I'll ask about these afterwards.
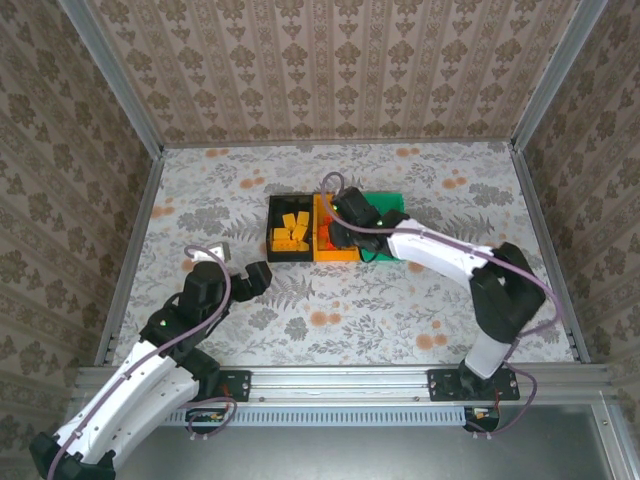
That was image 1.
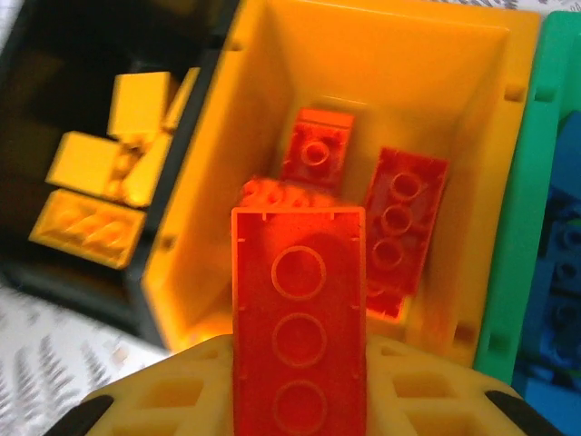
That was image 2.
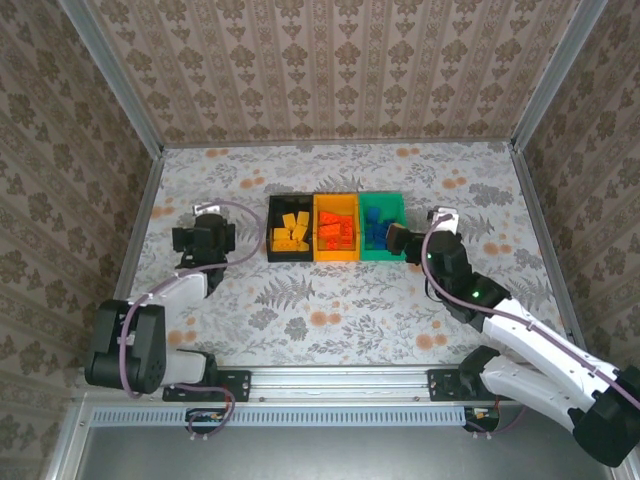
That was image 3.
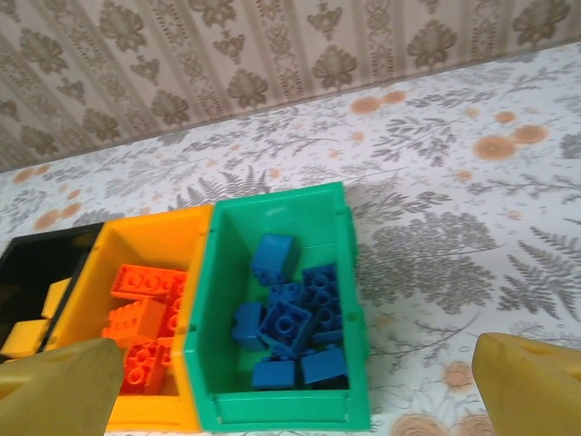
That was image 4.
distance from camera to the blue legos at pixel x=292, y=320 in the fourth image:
0.27 m
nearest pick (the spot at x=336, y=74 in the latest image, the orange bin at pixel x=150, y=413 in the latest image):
The orange bin at pixel x=150, y=413 in the latest image
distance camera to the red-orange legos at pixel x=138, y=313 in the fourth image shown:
0.29 m
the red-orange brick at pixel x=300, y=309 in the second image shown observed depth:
0.08 m
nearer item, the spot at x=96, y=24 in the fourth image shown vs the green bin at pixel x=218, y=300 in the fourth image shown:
The green bin at pixel x=218, y=300 in the fourth image shown
